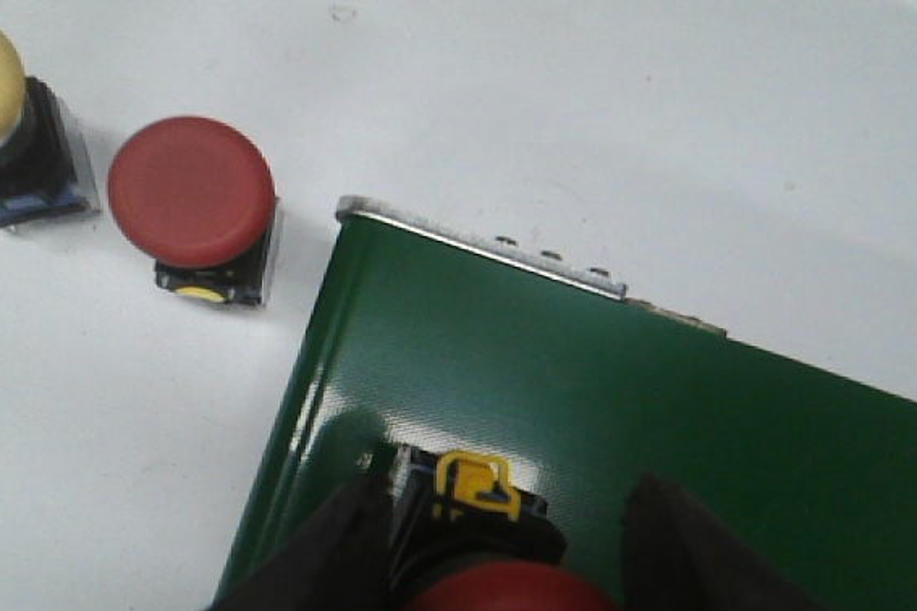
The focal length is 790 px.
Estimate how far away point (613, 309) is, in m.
0.22
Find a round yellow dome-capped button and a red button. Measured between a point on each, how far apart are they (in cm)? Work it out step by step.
Round yellow dome-capped button: at (7, 65), depth ≈ 19.1 cm
Red button: at (190, 181), depth ≈ 19.6 cm
Gap in the image plane ≈ 5.0 cm
Depth gap = 19.6 − 19.1 = 0.5 cm
Total distance = √(gap in the image plane² + depth gap²) = √(5.0² + 0.5²) = 5.0 cm
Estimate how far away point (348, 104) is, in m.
0.28
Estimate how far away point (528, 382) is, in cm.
21.2
